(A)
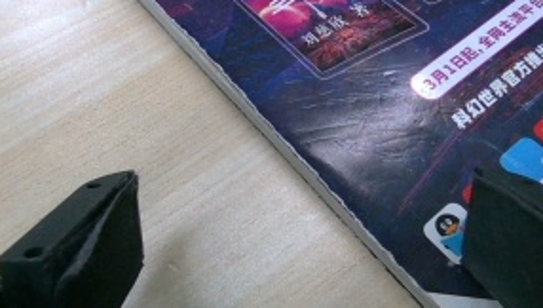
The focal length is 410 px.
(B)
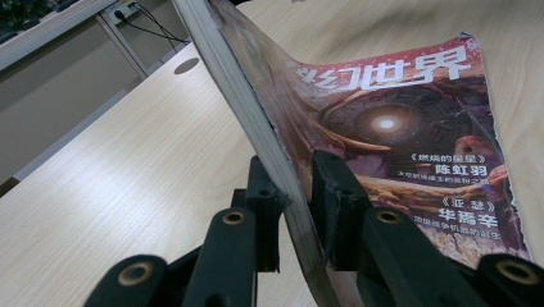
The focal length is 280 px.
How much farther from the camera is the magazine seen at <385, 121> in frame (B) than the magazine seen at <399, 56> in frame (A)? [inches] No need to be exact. 3 in
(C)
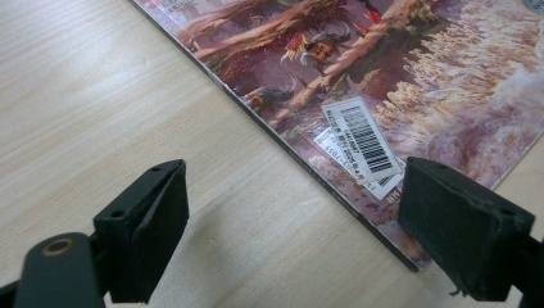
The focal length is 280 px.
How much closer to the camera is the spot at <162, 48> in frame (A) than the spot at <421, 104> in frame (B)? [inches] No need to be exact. 3 in
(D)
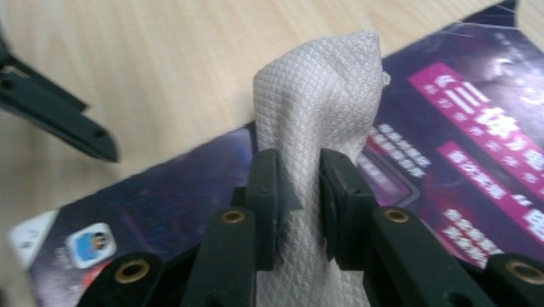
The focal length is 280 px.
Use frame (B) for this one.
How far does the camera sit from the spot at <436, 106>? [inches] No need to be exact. about 8 in
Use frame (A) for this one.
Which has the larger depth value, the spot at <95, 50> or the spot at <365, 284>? the spot at <95, 50>
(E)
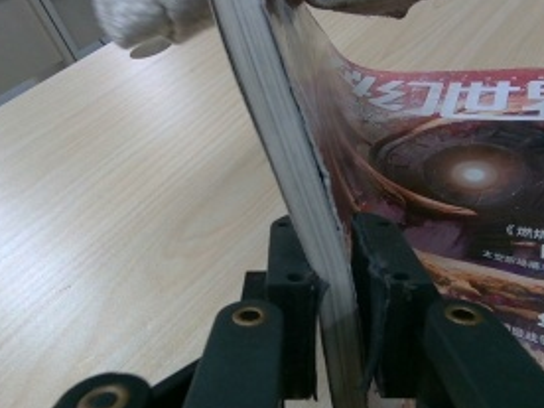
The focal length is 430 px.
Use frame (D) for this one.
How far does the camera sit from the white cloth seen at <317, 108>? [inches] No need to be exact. about 4 in
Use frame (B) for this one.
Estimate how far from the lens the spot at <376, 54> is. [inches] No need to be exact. about 12 in
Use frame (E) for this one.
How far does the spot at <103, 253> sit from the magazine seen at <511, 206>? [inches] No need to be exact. about 8 in
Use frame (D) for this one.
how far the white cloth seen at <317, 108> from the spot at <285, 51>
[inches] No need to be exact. about 3 in
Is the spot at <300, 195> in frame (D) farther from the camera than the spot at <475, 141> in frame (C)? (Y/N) N
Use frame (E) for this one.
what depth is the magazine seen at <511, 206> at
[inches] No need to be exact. about 7 in
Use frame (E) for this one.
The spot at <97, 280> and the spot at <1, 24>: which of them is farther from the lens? the spot at <1, 24>
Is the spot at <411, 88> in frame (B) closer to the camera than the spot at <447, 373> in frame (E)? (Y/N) N
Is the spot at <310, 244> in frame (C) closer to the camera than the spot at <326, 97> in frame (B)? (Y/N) Y
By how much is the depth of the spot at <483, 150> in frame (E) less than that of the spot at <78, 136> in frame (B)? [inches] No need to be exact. 9 in
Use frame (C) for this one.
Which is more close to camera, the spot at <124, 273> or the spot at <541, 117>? the spot at <124, 273>
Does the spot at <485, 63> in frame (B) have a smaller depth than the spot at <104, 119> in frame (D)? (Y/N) N
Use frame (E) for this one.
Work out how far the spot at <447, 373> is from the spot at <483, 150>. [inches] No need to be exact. about 7 in
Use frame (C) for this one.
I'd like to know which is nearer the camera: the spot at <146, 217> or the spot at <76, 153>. the spot at <146, 217>
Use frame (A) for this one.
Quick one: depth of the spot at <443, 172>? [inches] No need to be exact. about 4 in
